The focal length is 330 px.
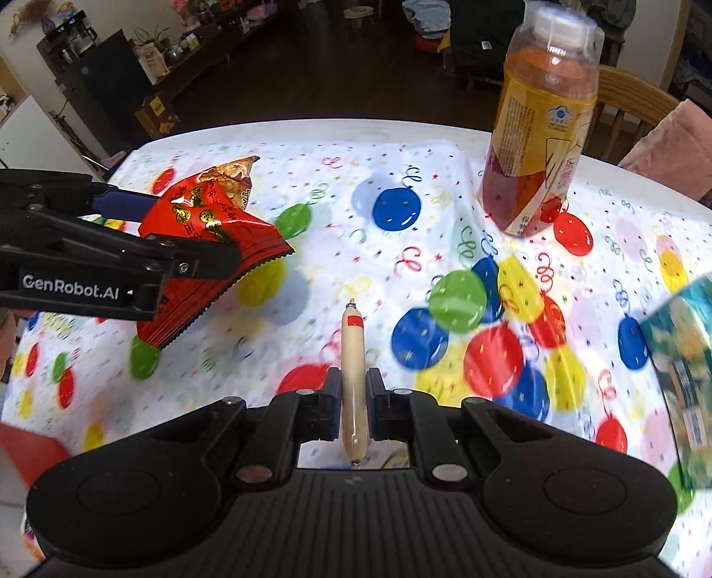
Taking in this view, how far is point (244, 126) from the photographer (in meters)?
0.398

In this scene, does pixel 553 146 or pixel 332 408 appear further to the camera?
pixel 553 146

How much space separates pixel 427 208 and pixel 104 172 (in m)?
2.291

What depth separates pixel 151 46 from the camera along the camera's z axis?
4.963 ft

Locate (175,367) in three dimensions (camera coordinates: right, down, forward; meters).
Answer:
(-0.152, 0.060, 0.254)

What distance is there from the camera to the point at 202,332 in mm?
264

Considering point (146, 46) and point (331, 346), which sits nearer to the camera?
point (331, 346)

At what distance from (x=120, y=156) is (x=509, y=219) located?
2.434 m

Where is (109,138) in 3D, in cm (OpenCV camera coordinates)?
(-165.8, -108.2, 163.1)

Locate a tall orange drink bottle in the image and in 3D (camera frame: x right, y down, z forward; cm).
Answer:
(539,120), at (11.1, -10.5, 15.5)

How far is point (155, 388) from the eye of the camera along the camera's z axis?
0.248 metres

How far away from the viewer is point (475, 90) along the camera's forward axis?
1441 mm

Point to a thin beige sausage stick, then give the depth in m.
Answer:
[352,378], 0.138 m

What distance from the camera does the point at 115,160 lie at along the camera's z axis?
1.710 m

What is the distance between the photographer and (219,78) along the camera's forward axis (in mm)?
2095

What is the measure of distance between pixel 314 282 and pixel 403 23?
2925 millimetres

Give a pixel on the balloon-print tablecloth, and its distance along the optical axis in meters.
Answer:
(445, 214), 0.270 meters

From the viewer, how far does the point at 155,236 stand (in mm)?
116

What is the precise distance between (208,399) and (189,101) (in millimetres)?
2639

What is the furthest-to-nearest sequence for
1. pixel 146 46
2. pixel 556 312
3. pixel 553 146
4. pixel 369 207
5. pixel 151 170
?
1. pixel 146 46
2. pixel 151 170
3. pixel 369 207
4. pixel 556 312
5. pixel 553 146
